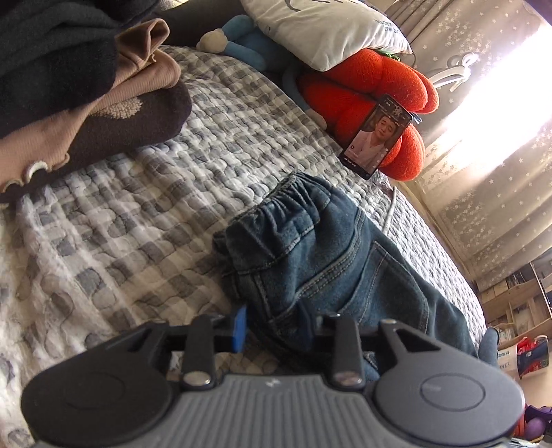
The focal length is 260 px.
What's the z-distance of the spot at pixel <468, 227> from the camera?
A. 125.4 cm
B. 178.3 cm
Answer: B
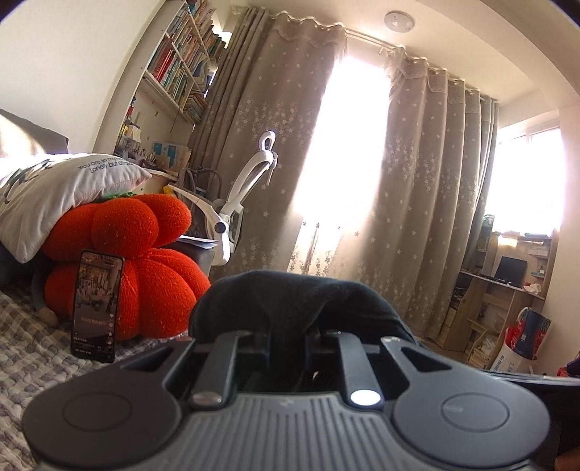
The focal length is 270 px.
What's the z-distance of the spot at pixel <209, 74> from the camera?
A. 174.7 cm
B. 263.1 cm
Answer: A
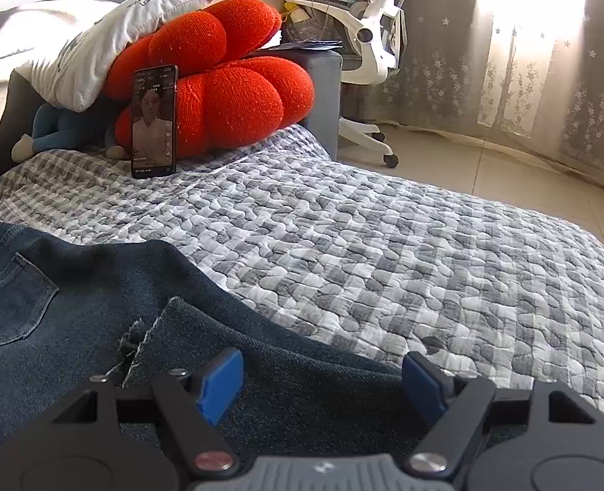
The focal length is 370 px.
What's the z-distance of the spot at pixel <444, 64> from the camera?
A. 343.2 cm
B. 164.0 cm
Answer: B
